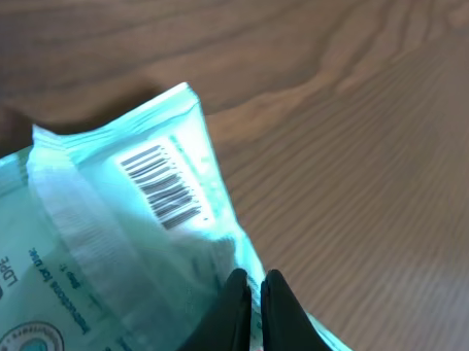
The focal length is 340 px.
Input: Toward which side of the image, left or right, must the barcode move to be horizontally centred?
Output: right
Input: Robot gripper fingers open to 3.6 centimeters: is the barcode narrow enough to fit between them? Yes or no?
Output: Yes.
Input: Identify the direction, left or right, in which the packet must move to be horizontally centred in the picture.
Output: right
